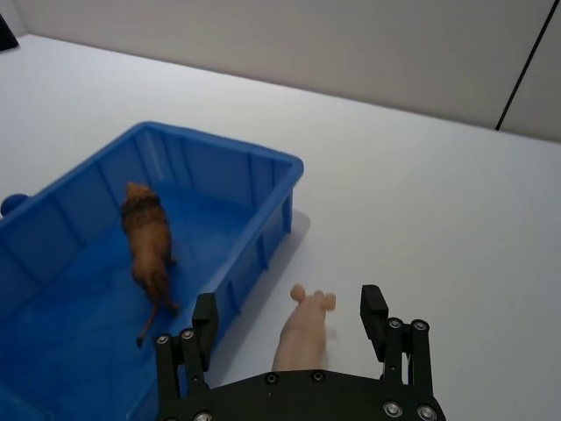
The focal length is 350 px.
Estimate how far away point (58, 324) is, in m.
0.27
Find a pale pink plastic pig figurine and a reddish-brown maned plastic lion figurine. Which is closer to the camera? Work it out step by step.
Pale pink plastic pig figurine: pixel (302, 333), depth ≈ 20.7 cm
Reddish-brown maned plastic lion figurine: pixel (149, 237), depth ≈ 26.0 cm
Depths: 20.7 < 26.0
Answer: pale pink plastic pig figurine
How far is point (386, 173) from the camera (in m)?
0.39
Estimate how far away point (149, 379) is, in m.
0.17
